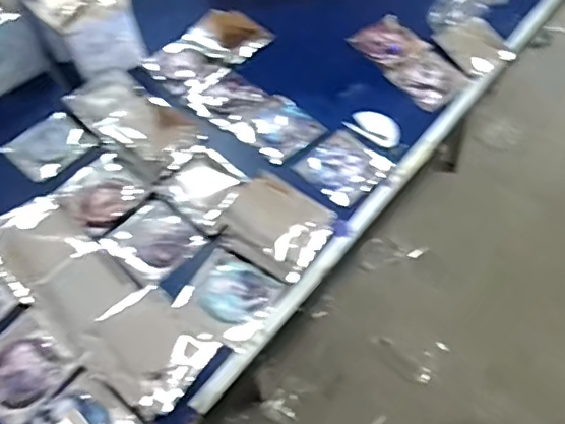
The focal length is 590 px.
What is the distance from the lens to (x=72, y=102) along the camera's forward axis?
0.865 metres

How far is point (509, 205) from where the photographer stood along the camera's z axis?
167.3 cm

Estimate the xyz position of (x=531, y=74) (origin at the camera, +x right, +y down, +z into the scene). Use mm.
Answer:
(795, -437, 1812)

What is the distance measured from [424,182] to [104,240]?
107.7 cm

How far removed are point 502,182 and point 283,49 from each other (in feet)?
3.347

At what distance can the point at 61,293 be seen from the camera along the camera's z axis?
69.4 cm

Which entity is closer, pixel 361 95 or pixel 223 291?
pixel 223 291

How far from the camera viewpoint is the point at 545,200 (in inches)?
66.69

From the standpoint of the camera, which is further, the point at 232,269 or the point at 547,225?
the point at 547,225

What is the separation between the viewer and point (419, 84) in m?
0.858

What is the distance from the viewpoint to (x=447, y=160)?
5.441 feet

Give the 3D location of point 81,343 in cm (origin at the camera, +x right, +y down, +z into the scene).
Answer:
(-21.3, 14.0, 65.1)

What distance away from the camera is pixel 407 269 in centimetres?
151.7

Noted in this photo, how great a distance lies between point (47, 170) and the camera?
82.5 centimetres

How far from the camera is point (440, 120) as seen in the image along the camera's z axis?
0.817 metres

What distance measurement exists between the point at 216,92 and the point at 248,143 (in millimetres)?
110

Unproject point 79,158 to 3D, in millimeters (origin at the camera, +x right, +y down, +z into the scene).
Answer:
(-272, -73, 822)

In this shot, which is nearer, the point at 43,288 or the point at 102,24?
the point at 43,288

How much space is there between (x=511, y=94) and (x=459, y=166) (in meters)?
0.343

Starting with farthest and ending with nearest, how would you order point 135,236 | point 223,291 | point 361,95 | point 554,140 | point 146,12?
1. point 554,140
2. point 146,12
3. point 361,95
4. point 135,236
5. point 223,291

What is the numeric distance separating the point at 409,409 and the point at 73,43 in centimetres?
100.1

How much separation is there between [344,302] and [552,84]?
100.3cm

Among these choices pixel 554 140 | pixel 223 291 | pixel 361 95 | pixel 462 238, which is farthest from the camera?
pixel 554 140
